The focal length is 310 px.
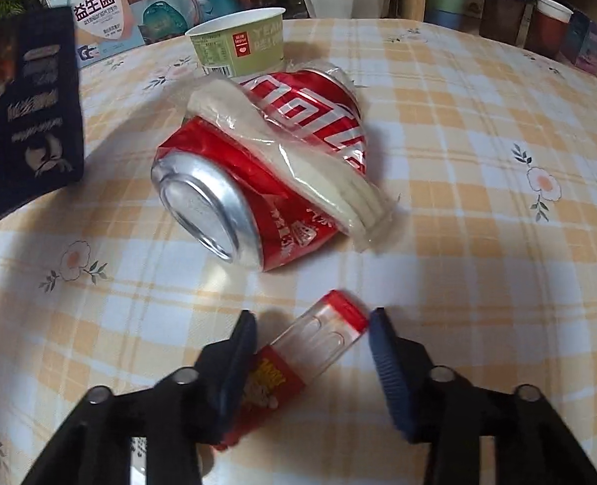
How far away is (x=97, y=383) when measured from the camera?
12.1 centimetres

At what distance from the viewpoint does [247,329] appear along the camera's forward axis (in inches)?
4.18

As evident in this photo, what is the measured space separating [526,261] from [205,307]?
0.168 meters

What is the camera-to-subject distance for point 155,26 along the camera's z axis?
0.361 metres

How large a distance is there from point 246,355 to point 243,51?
0.694 feet

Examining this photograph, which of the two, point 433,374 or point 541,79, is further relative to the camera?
point 541,79

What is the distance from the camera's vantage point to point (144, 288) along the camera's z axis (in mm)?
147

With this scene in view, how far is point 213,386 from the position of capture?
0.246 feet

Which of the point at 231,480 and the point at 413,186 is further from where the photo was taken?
the point at 413,186

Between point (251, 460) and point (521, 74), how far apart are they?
410mm

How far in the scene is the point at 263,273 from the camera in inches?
5.70

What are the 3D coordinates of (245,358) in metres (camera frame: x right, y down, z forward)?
(-0.018, 0.038, 0.095)

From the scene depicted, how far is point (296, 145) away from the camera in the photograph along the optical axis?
12.8 cm

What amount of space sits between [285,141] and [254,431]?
124 mm

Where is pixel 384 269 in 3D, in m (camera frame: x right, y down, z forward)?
(0.040, 0.013, 0.139)

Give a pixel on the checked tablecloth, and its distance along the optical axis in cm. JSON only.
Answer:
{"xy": [486, 233], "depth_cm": 14.2}

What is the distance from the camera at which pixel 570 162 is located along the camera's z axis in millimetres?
164

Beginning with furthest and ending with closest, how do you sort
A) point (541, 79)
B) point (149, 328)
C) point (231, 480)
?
point (541, 79) > point (149, 328) > point (231, 480)

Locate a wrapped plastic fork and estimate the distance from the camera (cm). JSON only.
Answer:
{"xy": [293, 159], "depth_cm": 12.6}
